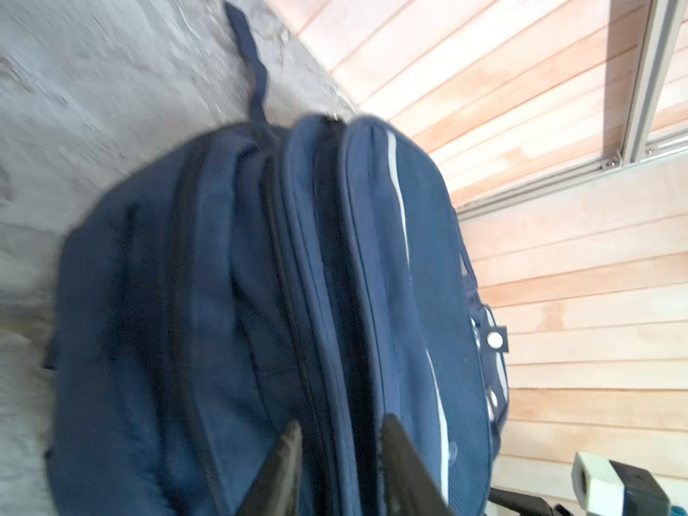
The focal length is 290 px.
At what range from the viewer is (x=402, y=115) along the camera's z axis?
54.7 cm

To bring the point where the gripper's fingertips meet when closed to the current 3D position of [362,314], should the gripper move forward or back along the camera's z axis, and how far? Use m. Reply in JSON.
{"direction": "forward", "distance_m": 0.023}

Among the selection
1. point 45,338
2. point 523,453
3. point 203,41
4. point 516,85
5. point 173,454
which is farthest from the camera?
point 523,453

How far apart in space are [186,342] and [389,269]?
0.092m

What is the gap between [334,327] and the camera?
0.113 m

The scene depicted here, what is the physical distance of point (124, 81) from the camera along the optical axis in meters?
0.188

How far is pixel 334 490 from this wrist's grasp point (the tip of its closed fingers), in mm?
24

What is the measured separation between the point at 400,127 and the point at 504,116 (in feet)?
0.652

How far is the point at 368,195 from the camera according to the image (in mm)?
146

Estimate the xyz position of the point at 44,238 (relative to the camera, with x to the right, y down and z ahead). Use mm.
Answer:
(-149, -9, 142)

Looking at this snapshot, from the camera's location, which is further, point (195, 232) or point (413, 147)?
point (413, 147)

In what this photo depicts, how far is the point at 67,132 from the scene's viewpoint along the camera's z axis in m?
0.158

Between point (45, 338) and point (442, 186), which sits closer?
point (45, 338)

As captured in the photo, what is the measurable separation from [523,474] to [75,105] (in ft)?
3.026

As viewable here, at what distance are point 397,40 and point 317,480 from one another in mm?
497

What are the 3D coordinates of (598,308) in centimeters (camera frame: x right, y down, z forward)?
(56.3, 10.5, 64.4)

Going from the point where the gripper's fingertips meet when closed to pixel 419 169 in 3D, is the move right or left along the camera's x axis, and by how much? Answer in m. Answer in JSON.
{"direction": "right", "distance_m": 0.059}

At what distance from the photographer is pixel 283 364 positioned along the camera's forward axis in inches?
4.29

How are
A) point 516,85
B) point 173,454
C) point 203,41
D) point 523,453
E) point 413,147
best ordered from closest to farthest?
point 173,454 < point 413,147 < point 203,41 < point 516,85 < point 523,453

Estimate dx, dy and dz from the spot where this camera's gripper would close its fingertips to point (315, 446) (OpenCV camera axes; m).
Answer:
(-0.008, 0.011, 0.010)

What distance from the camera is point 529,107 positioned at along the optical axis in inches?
21.52

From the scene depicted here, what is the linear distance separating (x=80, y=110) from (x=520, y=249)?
0.854 metres

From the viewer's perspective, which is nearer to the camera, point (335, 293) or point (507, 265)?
point (335, 293)

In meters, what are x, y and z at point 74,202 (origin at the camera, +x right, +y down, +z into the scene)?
(-0.145, -0.028, 0.154)

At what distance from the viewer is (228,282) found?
0.114 m

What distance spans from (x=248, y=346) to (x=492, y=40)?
1.734ft

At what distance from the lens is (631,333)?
60.4 centimetres
